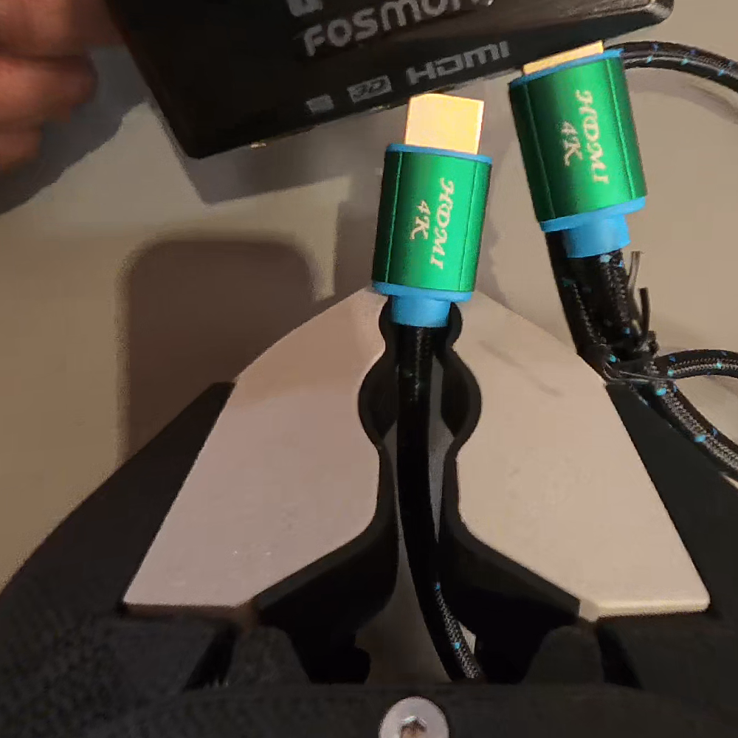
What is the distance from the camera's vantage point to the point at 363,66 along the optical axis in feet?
0.316

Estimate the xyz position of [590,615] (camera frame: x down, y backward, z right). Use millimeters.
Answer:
(26, -63, 24)

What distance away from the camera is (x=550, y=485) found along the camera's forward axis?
0.077 meters

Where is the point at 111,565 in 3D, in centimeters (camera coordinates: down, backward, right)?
(2.2, -7.3, -2.9)

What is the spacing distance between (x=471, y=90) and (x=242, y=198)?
0.077 m

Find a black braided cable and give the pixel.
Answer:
(412, 460)

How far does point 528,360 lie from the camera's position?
9.8 cm

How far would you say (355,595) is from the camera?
0.245 feet

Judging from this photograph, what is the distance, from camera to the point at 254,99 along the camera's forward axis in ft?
0.335

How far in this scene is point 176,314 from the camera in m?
0.162

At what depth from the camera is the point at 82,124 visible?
0.166 meters

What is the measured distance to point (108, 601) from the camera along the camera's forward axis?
70 millimetres

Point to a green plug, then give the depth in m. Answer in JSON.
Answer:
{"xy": [432, 222], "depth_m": 0.105}
